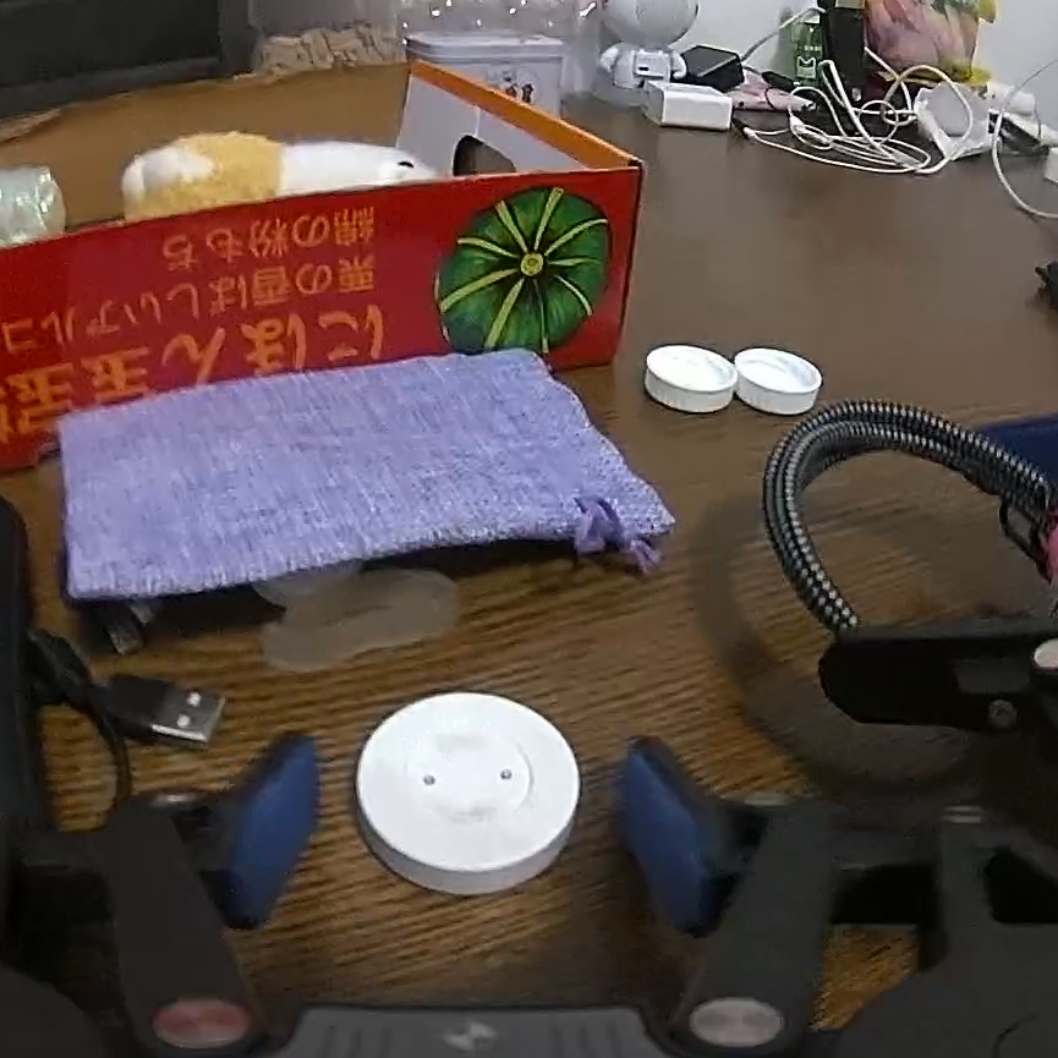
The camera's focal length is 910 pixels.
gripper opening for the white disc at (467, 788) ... 40 mm
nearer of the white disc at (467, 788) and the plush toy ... The white disc
